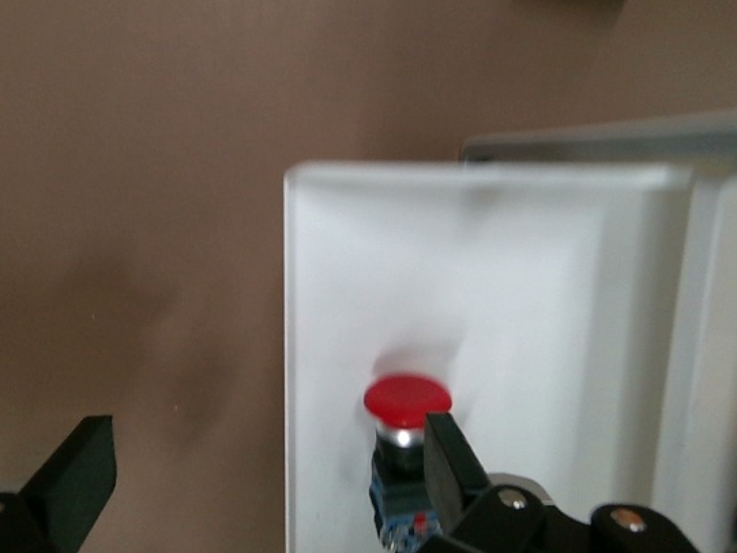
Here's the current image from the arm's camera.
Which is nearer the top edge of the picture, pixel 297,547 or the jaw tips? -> the jaw tips
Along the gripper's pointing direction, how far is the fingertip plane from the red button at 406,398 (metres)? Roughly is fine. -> around 0.06 m
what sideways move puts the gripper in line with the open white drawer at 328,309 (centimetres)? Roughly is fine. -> right: 2 cm
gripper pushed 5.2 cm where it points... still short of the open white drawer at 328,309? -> yep
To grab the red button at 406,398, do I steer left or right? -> right
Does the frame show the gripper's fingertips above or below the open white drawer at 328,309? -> below
